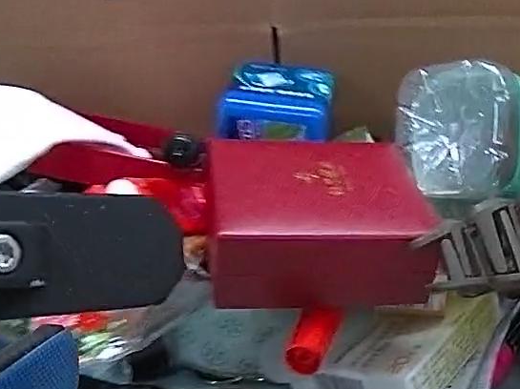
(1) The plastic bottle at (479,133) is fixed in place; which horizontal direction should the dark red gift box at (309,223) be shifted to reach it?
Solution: right
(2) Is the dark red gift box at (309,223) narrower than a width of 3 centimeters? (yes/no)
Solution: no
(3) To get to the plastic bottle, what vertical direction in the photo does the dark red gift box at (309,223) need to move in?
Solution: up
